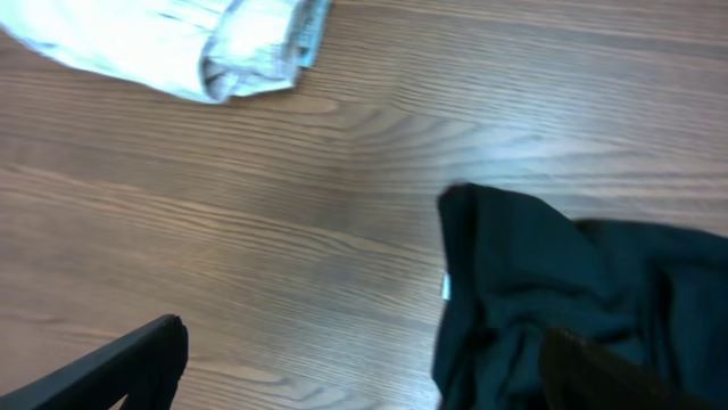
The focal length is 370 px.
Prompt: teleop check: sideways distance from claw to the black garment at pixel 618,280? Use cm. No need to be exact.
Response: right by 21

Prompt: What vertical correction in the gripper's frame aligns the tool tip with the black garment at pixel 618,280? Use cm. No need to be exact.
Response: down by 12

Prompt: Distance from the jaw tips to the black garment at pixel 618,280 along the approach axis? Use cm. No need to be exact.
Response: 17

